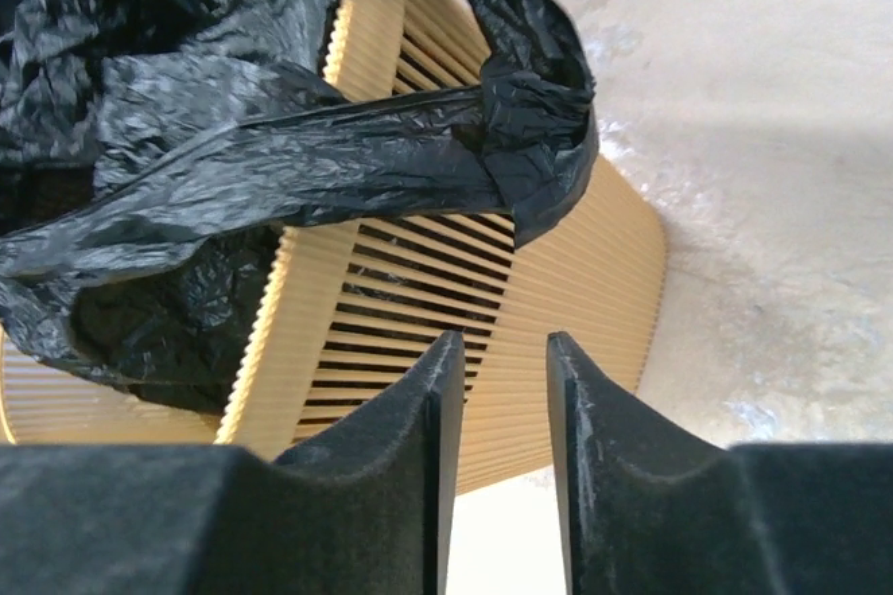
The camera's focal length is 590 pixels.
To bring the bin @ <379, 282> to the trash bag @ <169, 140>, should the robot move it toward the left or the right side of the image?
Left.

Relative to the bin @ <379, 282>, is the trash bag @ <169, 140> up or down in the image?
Up.

